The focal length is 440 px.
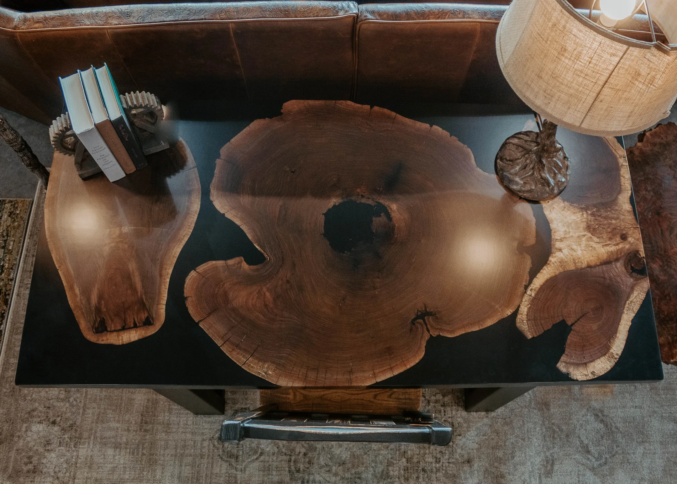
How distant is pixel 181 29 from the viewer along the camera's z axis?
4.14 feet

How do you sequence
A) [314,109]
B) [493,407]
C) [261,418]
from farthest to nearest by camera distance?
[493,407]
[314,109]
[261,418]

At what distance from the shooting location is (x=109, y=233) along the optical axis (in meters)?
1.13

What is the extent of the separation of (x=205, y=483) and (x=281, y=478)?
0.28 m

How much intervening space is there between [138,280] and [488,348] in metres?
0.87

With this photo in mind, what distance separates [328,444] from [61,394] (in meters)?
1.03

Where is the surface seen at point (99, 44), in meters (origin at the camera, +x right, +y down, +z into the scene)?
(-0.70, -0.58, 1.29)

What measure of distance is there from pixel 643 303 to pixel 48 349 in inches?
56.6

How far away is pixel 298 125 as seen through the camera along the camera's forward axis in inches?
49.6

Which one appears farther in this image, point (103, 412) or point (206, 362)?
point (103, 412)

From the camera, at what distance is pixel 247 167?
3.97 ft

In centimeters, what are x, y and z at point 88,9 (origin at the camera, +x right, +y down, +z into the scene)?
(-73, -68, 128)

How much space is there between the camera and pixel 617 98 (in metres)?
0.75

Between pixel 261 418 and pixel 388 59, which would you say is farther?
pixel 388 59

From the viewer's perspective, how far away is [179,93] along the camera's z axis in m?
1.48

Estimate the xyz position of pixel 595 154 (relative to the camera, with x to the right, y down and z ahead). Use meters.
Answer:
(0.73, -0.25, 1.24)

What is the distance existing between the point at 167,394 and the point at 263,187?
0.69m

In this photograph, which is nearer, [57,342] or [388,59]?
[57,342]

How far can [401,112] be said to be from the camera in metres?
1.28

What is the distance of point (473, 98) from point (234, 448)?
1.51 metres

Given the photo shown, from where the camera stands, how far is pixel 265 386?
1.03m

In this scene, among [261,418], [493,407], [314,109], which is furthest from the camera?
[493,407]

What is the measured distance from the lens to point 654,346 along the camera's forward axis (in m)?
1.06
